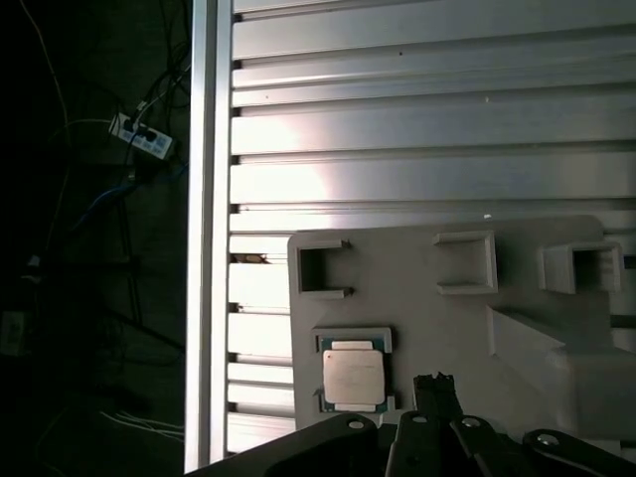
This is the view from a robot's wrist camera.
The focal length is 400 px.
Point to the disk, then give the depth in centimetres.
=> I don't see the disk anywhere in the frame.
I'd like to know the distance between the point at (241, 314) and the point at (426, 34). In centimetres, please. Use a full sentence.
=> distance from the point at (241, 314) to the point at (426, 34) is roughly 25 centimetres
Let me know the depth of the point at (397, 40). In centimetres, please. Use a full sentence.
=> The point at (397, 40) has a depth from the camera of 29 centimetres.
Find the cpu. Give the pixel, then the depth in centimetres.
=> (355, 378), 27 centimetres
